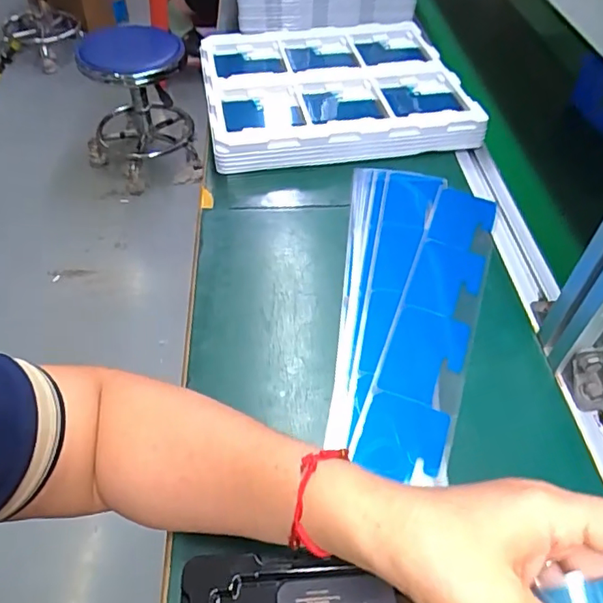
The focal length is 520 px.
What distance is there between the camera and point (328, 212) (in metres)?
0.548

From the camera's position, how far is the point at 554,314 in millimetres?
420

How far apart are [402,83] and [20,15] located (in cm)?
227.5

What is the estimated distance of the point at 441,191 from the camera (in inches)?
22.21

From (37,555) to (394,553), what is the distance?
3.309 feet

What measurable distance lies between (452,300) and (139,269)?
118.1 cm

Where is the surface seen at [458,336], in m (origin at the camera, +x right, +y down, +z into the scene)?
(0.133, 0.029, 0.446)

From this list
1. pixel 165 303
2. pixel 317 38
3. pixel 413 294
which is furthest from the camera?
pixel 165 303

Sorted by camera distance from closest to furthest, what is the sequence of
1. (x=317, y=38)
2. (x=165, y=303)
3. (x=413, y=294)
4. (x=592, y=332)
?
1. (x=592, y=332)
2. (x=413, y=294)
3. (x=317, y=38)
4. (x=165, y=303)

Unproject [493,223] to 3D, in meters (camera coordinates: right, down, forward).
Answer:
(0.196, -0.079, 0.534)

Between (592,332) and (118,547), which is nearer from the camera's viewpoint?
(592,332)

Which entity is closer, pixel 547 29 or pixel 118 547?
pixel 547 29

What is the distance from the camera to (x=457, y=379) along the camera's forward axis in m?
0.422

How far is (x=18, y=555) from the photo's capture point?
0.992 metres

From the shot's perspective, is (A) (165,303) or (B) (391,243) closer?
(B) (391,243)

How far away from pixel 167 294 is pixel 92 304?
0.219 metres

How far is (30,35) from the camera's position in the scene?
2190 millimetres

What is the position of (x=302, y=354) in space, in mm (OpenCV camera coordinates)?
(0, 44, 437)

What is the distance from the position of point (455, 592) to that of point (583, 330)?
0.785 ft

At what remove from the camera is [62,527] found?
101.8 centimetres

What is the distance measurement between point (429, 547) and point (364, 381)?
0.621 ft

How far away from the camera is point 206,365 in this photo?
0.429 meters

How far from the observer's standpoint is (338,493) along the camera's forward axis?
0.854 ft
